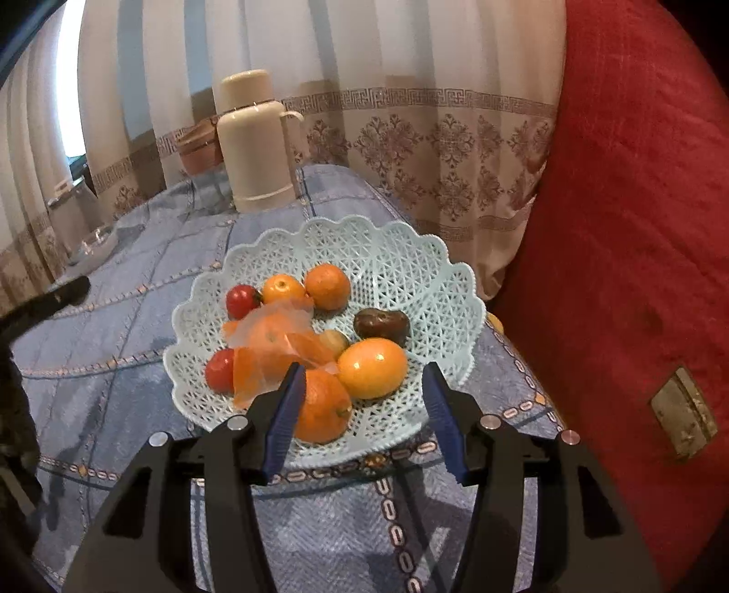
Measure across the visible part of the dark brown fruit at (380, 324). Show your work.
True size ≈ 3.9 cm
Edge pixels: (353, 319), (409, 330)
Size in the image = √((409 − 353)² + (330 − 319)²) = 57 px
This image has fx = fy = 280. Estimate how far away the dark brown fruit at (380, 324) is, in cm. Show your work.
Depth = focal length × true size ÷ size in the image = 280 × 3.9 ÷ 57 = 19.2 cm
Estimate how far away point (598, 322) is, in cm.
62.3
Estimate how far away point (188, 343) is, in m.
0.174
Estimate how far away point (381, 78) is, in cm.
47.3
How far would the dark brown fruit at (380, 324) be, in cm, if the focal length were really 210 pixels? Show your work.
Depth = focal length × true size ÷ size in the image = 210 × 3.9 ÷ 57 = 14.4 cm
